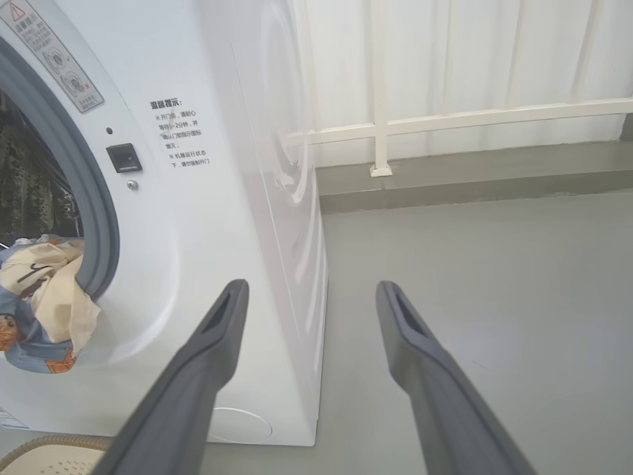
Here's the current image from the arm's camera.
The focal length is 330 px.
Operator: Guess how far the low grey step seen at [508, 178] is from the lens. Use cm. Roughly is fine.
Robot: Measured from the camera, the low grey step seen at [508, 178] is 98 centimetres away.
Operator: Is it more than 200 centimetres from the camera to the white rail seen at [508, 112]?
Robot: nope
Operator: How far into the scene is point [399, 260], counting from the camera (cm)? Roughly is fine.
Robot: The camera sees point [399, 260] at a depth of 84 centimetres.
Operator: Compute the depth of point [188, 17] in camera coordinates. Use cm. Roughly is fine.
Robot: Point [188, 17] appears at a camera distance of 18 centimetres.
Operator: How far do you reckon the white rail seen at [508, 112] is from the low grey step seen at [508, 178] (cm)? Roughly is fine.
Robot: The Euclidean distance from the white rail seen at [508, 112] to the low grey step seen at [508, 178] measures 20 centimetres.
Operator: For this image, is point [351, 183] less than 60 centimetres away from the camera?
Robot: nope
